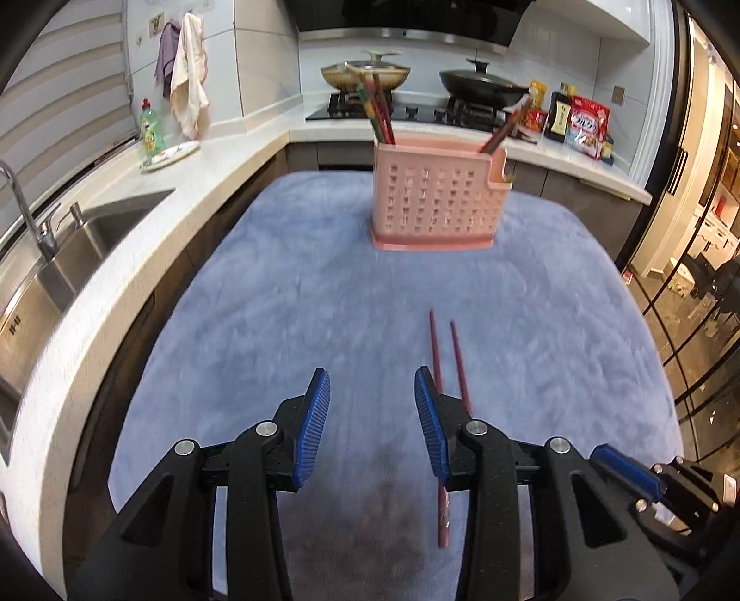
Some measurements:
Q: How far from the camera would you say the pink holder at pixel (x=435, y=204) is?
A: 33.7 centimetres
Q: Is the blue tabletop at pixel (x=277, y=299) further away from the camera than the spot at (x=553, y=119)?
A: no
Q: Measure how far the spot at (x=553, y=119) and the pink holder at pixel (x=435, y=204) are from each other.
A: 98.2 centimetres
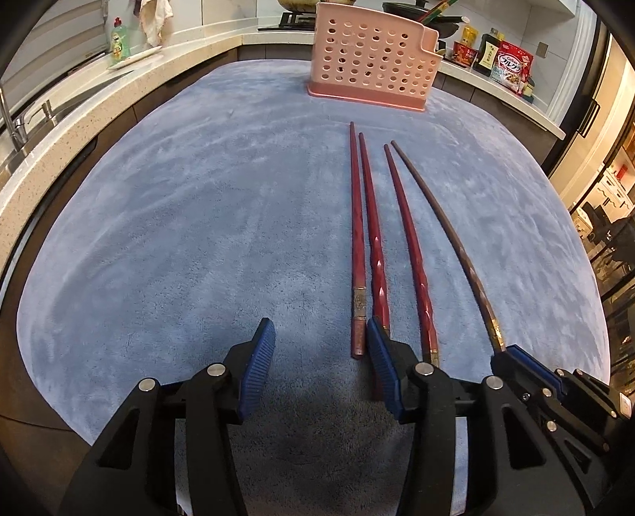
Q: How far from the camera would you say the spot at (x=227, y=367) is?
A: 8.0 centimetres
Q: Is the spot at (x=253, y=53) further away from the camera than the basket at pixel (x=369, y=66)?
A: yes
Q: Measure how far the basket at pixel (x=369, y=66) and the spot at (x=293, y=247) are from each other.
A: 28.3 centimetres
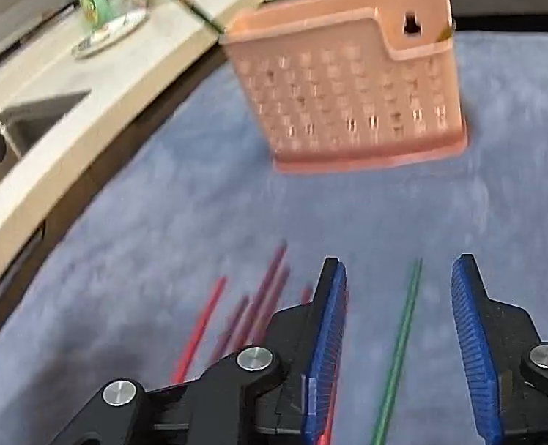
Q: How far from the camera would you say the pink caddy at pixel (x=351, y=85) is?
A: 34.1 centimetres
Q: Is the counter at pixel (x=28, y=181) further away from the camera than the spot at (x=118, y=55)?
A: no
Q: Measure how far the counter at pixel (x=28, y=181) and the pink caddy at pixel (x=351, y=85) are from each other.
A: 43.1 centimetres
